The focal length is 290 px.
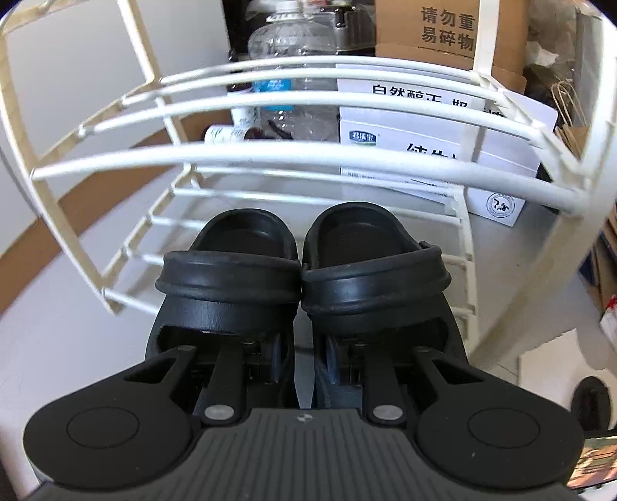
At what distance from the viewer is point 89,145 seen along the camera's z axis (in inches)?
14.14

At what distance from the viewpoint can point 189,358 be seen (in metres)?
0.082

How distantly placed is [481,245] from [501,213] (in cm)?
5.9

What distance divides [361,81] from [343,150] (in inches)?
9.80

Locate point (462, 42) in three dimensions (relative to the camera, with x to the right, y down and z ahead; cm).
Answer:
(25.4, -36.0, 31.1)

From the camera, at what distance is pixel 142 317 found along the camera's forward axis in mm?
308

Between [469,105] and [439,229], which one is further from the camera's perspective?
[439,229]

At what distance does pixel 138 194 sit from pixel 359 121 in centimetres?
43.3

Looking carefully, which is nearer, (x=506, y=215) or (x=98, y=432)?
(x=98, y=432)

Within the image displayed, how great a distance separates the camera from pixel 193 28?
0.367 metres

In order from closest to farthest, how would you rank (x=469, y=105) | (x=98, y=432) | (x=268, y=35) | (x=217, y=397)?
1. (x=98, y=432)
2. (x=217, y=397)
3. (x=469, y=105)
4. (x=268, y=35)

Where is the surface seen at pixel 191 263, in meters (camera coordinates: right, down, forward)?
(-0.044, 0.000, 0.103)

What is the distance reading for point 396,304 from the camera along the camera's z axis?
10.2 centimetres

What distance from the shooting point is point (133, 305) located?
29.6 cm

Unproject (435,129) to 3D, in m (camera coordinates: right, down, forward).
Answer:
(0.159, -0.164, 0.301)

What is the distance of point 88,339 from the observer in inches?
11.37

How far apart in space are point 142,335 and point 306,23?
556 mm

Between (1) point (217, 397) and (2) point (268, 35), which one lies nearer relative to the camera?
(1) point (217, 397)

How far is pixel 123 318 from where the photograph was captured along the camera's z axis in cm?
30.9

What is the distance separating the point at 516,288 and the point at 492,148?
17.5 cm

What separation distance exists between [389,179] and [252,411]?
37.2 cm

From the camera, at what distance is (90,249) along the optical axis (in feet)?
1.311

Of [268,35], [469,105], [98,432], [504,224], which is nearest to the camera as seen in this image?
[98,432]
